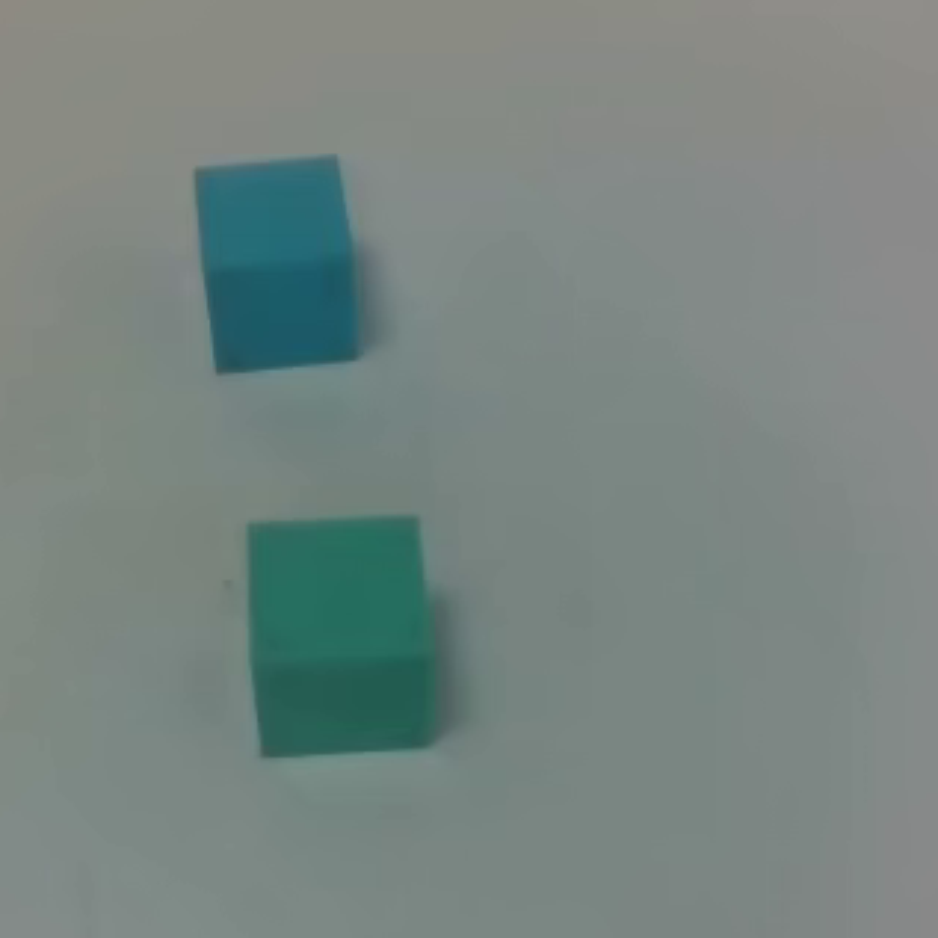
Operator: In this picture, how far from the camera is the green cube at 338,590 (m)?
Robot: 0.407 m, roughly.
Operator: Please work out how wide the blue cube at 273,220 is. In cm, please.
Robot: Something like 3.9 cm.
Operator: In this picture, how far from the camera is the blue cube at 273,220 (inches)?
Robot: About 19.1 in.
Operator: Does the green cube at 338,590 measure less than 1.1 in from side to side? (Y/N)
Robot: N
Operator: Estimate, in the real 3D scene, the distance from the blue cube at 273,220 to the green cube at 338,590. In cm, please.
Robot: approx 12.9 cm
